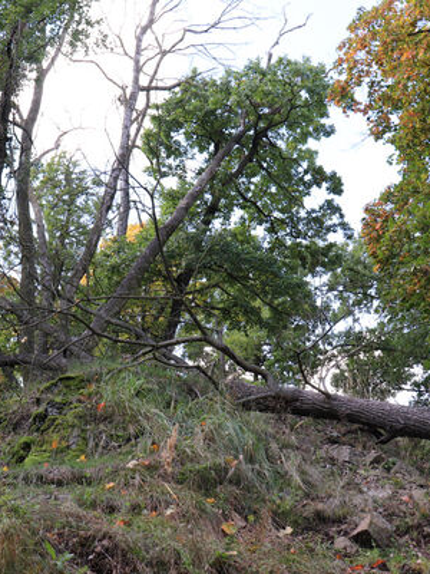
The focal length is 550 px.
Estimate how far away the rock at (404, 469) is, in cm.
604.3
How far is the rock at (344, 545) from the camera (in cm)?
420.5
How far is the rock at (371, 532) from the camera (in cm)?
429.7
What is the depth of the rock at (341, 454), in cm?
618.4
